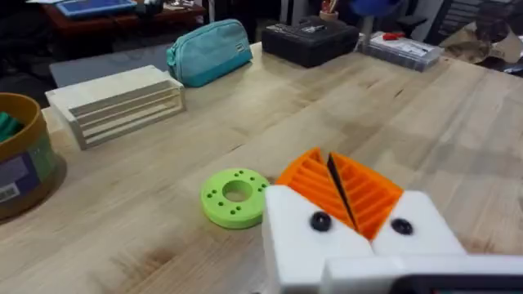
what length is the slatted wooden block
In centimetres, please. Round it. Just the number.
=> 18
Measure the teal pouch at pixel column 211, row 50 to the slatted wooden block at pixel column 118, row 103, straight line. In centimetres, please. Round it. Just the number.
=> 24
Which object, the teal pouch or the slatted wooden block, has more distance to the camera?
=> teal pouch
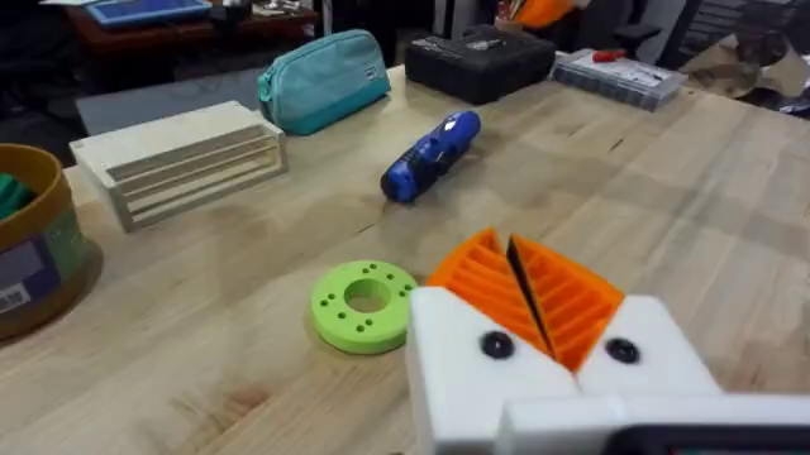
Measure the yellow bucket at pixel column 32, row 254 to the blue screwdriver at pixel column 430, row 157, straight line. In centimetres, please. Round it. Just the number.
=> 36
Which object, the yellow bucket or the blue screwdriver, has more distance to the camera?
=> blue screwdriver
